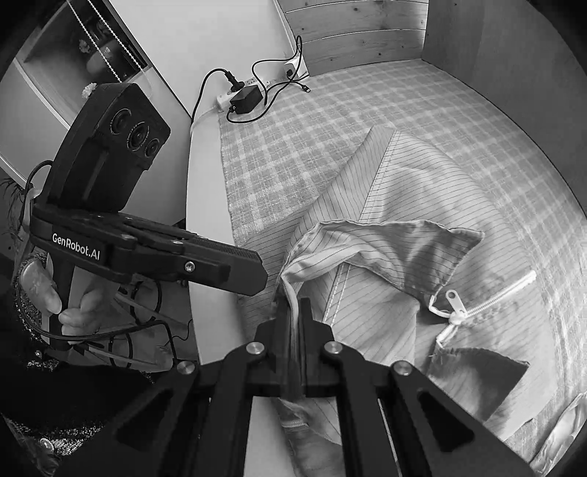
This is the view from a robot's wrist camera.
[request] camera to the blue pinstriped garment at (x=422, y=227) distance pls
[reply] 5.3 in.
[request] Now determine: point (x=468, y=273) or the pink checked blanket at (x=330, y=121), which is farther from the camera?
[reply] The pink checked blanket at (x=330, y=121).
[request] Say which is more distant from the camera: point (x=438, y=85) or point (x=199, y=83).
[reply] Point (x=199, y=83).
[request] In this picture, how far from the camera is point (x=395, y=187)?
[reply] 6.8 in.
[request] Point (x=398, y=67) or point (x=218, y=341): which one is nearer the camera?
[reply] Point (x=218, y=341).
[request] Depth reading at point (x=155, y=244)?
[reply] 3.2 in.
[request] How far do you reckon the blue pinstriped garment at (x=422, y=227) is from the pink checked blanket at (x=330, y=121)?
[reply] 9.4 in.
